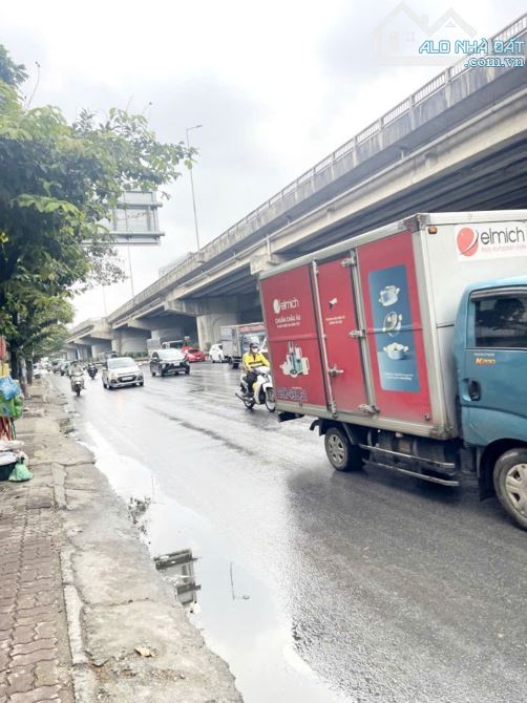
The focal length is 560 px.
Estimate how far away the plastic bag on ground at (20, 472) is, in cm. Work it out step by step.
Opposite edges: (9, 476), (32, 476)
Real size ≈ 34.5 cm
Size in the image = 32 − 9 = 23 px
Distance = focal length × real size / size in the image = 560 × 34.5 / 23 = 840.0 cm
